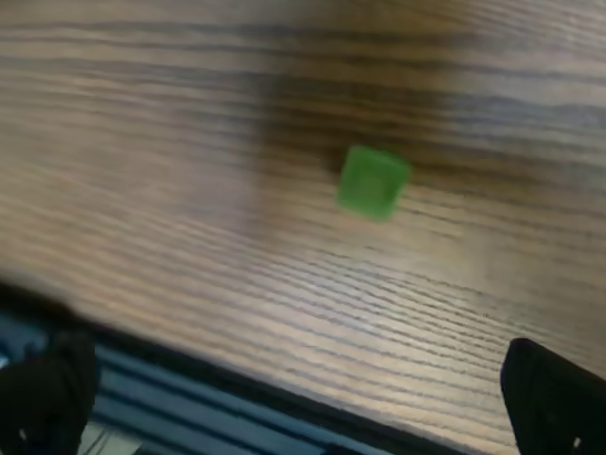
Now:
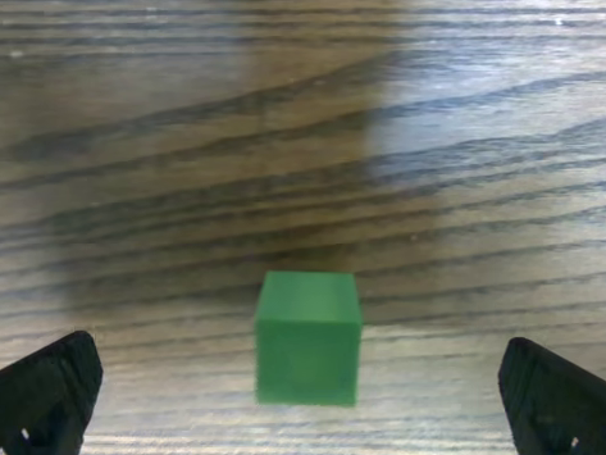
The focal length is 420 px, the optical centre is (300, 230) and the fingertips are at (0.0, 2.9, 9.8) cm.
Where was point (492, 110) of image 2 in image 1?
[517, 81]
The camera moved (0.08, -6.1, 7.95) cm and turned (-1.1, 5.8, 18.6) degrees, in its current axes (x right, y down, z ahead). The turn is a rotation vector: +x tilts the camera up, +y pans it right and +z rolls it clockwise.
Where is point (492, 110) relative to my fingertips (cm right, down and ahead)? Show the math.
In image 1: (517, 81)
Lens distortion: small
With the camera's turn undone = (517, 81) rotated by (1.1, -5.8, -18.6) degrees = (411, 25)
Parallax in y = 25 - 110 = -85 px
Pixels from centre = 25 - 230 = -205 px
Depth = (focal length × move down - pixels from centre × move ahead) / parallax = (420 × (-6.1) - (-205) × 7.95) / (-85) = (-2562 - (-1629.75)) / (-85) = -932.25 / (-85) = 11.0 cm
Right of the camera = (x - centre x) × depth / focal length = (492 - 300) × 11.0 / 420 = 5.0 cm
Down from the camera = (y - centre y) × depth / focal length = (110 - 230) × 11.0 / 420 = -3.1 cm
From the fingertips = (right, down, depth) - fingertips = (5.0, -3.1, 11.0) - (0.0, 2.9, 9.8) = (5.0, -6.0, 1.2) cm
If I closed now, would that point be between the fingertips? no
